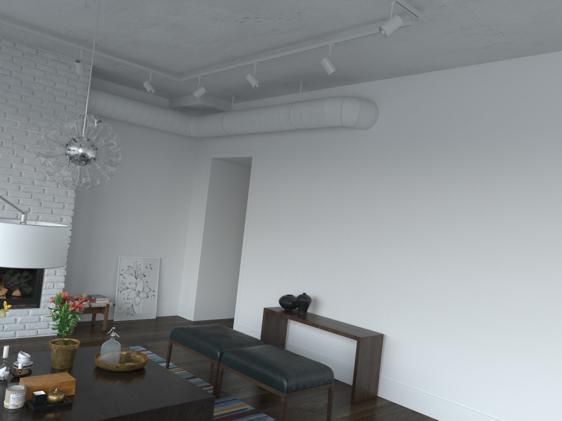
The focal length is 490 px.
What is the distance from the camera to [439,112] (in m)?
4.63

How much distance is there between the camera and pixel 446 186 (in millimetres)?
4514

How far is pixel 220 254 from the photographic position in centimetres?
749

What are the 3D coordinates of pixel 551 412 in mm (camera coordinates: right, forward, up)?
(2066, 3720, -1546)

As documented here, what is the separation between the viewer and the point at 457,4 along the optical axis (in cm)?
333

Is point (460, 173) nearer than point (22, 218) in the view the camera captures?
No

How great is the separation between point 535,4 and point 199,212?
5.24 m

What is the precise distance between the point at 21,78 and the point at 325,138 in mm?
3404

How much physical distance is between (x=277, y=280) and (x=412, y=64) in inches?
116

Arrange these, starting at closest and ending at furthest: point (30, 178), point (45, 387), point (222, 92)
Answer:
1. point (45, 387)
2. point (30, 178)
3. point (222, 92)

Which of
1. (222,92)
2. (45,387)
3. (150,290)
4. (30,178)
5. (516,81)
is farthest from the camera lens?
(150,290)

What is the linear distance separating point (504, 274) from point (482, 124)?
1.33 meters

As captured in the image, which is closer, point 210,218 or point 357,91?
point 357,91

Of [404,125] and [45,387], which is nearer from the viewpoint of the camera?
[45,387]

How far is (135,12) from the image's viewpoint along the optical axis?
13.4ft

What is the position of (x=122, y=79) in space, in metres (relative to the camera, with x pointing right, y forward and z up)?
(-2.07, 6.35, 1.71)

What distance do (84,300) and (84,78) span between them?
3.22 metres

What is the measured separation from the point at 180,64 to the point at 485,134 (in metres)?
3.27

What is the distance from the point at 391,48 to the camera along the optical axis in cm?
426

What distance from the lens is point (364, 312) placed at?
16.5 feet

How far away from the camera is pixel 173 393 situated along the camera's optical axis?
321 cm

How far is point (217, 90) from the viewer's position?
20.8ft

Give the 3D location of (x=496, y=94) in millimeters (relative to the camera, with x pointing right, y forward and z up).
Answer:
(1886, 4261, 1021)
